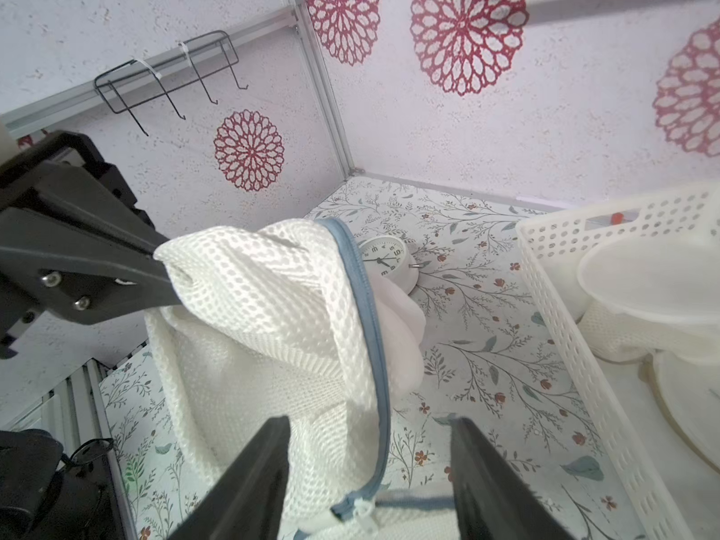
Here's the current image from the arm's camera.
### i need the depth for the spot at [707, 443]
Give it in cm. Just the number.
26.7

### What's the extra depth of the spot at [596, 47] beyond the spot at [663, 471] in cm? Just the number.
14.2

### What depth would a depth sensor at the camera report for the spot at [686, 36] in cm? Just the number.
34.8

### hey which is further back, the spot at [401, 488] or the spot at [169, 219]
spot at [169, 219]

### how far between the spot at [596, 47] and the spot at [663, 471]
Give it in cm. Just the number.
48.4

